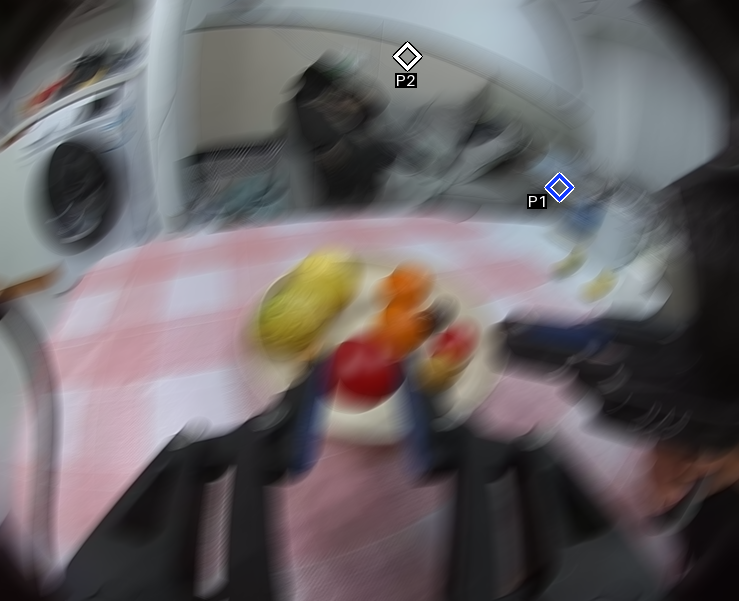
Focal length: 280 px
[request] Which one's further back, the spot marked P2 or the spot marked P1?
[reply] the spot marked P2
